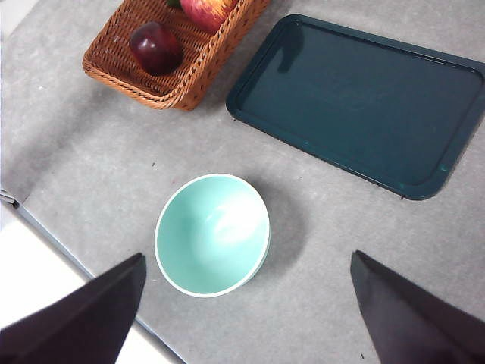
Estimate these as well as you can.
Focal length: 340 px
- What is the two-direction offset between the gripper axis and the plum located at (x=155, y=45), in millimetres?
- You'd move 121 mm left and 75 mm up.
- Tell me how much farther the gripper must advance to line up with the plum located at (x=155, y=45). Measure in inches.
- Approximately 14.8 in.
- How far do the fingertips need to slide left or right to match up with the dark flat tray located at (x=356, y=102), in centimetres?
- Roughly 12.1 cm right.
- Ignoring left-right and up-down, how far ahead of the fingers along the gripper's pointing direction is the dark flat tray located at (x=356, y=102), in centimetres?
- About 28.7 cm along the axis.
